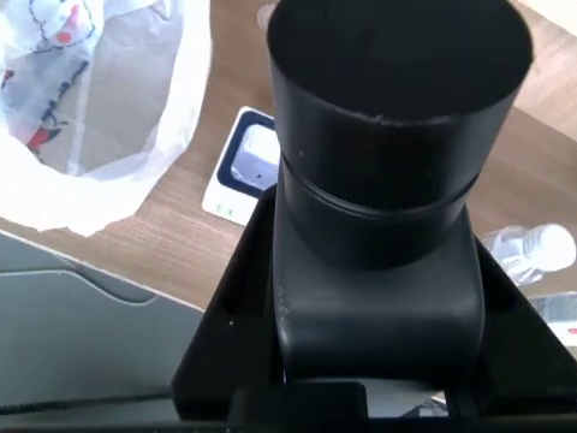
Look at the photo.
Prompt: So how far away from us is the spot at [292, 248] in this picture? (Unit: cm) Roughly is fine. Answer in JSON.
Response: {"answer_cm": 7}

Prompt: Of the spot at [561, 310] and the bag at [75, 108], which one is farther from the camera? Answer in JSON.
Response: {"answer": "bag at [75, 108]"}

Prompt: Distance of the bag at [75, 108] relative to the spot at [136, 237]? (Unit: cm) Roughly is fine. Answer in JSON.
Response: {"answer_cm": 16}

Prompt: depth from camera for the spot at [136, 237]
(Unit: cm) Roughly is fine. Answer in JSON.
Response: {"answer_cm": 45}

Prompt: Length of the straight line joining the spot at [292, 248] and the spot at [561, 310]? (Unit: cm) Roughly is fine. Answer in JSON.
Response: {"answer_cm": 43}

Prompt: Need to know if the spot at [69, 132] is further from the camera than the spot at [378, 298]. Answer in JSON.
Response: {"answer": true}

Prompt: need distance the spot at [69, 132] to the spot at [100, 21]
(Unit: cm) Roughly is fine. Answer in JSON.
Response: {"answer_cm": 13}

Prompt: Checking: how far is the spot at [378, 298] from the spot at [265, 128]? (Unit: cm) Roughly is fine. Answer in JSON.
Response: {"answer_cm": 45}

